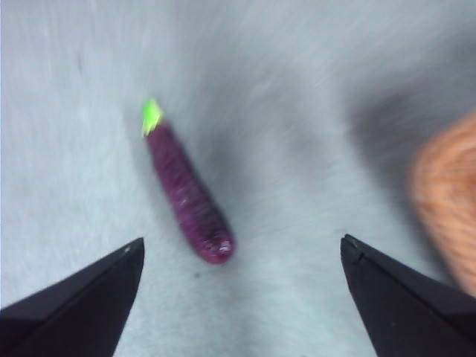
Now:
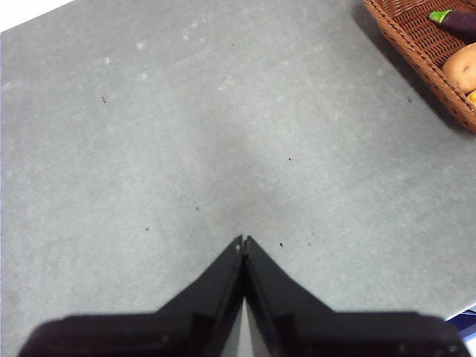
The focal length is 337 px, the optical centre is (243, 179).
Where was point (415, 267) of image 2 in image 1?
out of view
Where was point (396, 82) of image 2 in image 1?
out of view
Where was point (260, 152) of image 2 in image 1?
[302, 208]
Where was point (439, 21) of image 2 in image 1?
out of view
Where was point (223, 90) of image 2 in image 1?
[266, 90]
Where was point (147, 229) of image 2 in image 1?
hidden
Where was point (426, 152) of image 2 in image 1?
out of view
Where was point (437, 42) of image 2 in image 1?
out of view
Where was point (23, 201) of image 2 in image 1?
out of view
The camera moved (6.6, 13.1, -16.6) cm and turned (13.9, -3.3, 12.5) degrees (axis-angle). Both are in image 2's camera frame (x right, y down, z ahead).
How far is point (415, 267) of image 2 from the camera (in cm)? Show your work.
Same point in image 1: out of view, so can't triangulate
Estimated depth ≈ 39.4 cm
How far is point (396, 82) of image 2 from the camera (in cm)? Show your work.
Same point in image 1: out of view, so can't triangulate
Estimated depth ≈ 49.4 cm
